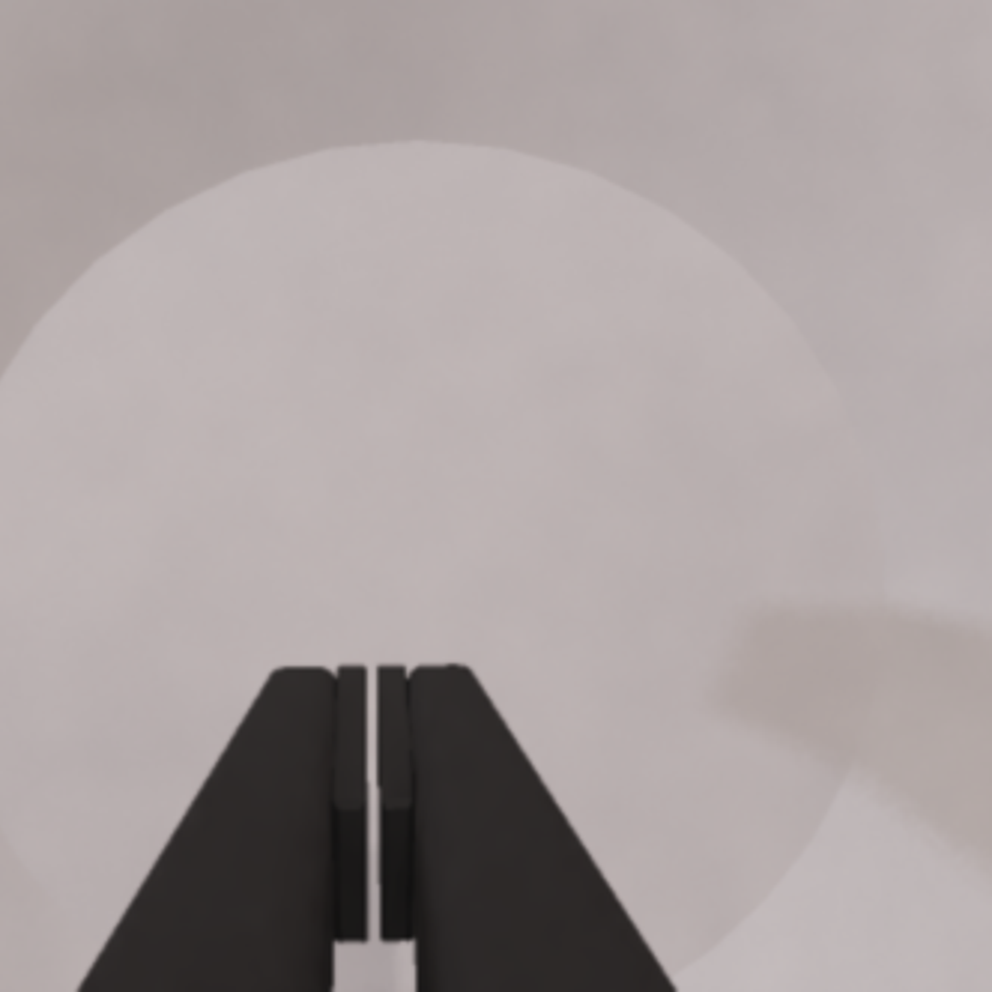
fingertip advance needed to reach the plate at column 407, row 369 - 36 millimeters
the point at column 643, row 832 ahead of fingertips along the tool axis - 25 millimeters
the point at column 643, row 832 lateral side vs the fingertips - Right
